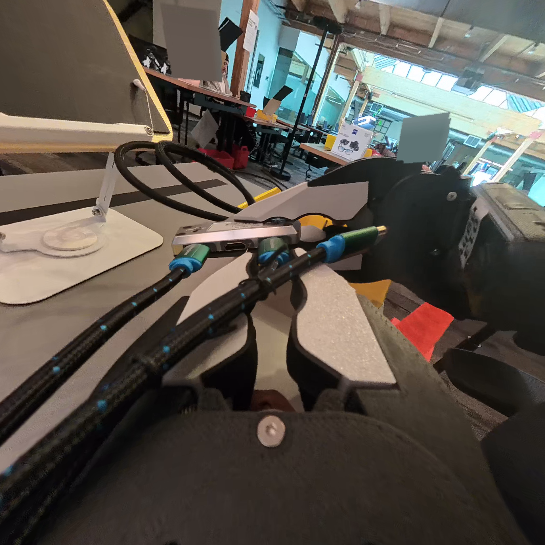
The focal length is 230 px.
How far does point x=515, y=432 lie from the point of view of this shot in m?
Somewhere near 0.23 m.

Let me know whether point x=49, y=288 is farther from the camera than 0.6 m.
no

what is distance of point x=529, y=154 to the camera
I need it in m.
I'd say 4.97 m.

Guess how far point x=223, y=122 is from the lens. I need it in m.
It's about 3.00 m away.

Which of point x=511, y=50 and point x=10, y=21 is at the front, depth-wise?
Point x=10, y=21 is closest.

Distance of point x=399, y=305 relative to point x=511, y=50 in m?
roughly 5.95 m

Checking: how far is point x=399, y=305 from my camera right now in m?
Around 1.82 m.

Based on this photo, what's the distance between point x=49, y=288 and point x=515, y=432 in m?
Close to 0.54 m.

